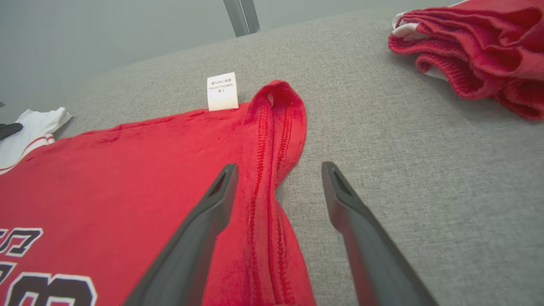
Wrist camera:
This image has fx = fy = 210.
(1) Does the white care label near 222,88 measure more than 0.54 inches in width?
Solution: Yes
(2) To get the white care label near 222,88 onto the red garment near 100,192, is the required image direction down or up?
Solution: Down
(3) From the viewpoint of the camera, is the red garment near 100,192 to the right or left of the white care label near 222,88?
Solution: Left
